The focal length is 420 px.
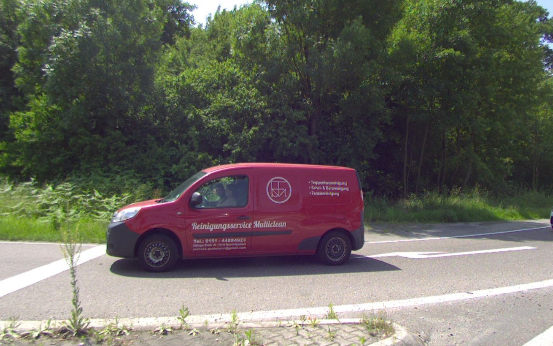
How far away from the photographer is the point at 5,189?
1465 centimetres

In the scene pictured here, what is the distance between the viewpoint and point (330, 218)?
24.3 ft

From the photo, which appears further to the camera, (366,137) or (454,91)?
(454,91)

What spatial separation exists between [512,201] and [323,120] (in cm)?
966

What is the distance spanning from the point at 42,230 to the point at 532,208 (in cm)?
1886

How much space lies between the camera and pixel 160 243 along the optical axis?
670 centimetres

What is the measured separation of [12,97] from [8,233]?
41.6 feet

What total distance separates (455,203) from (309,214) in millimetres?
12982

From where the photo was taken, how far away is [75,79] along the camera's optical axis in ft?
49.2

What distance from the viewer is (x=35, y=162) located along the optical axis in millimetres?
16093

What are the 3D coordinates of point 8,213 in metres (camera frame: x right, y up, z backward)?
(-7.33, -1.06, -11.40)

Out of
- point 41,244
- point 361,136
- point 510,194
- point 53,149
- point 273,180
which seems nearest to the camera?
point 273,180

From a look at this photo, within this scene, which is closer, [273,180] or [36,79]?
[273,180]

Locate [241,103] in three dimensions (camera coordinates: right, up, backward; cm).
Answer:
(-131, 250, -1581)

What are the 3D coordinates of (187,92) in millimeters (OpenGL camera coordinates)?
(-3775, 3265, -17795)

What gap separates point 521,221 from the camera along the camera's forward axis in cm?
1580

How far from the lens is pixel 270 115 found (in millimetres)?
16983

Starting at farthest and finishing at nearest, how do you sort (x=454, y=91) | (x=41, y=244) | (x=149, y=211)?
(x=454, y=91), (x=41, y=244), (x=149, y=211)

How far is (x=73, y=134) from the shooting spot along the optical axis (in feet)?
52.9

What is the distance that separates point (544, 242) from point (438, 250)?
3.40 meters

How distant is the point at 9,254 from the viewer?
791 cm

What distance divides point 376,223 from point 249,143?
531 centimetres
